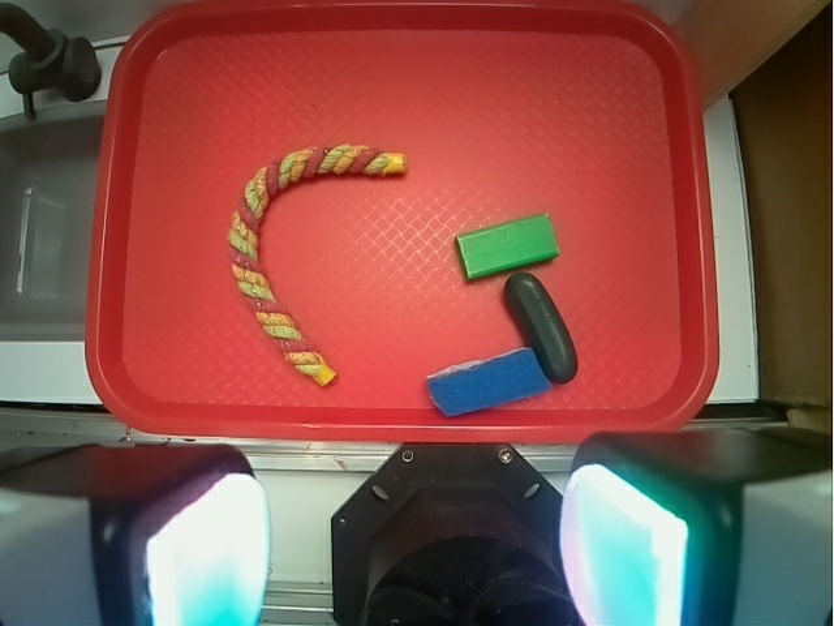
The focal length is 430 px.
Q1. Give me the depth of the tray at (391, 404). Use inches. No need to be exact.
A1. The depth is 11 inches.

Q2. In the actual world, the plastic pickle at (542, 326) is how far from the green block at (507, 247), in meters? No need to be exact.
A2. 0.06 meters or so.

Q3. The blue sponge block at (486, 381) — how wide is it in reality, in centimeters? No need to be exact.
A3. I'd say 3 centimeters.

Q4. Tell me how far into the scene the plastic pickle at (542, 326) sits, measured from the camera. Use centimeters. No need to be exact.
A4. 25 centimeters.

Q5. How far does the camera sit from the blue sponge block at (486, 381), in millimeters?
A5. Around 255 millimeters.

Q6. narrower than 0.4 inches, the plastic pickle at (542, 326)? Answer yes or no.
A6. No.

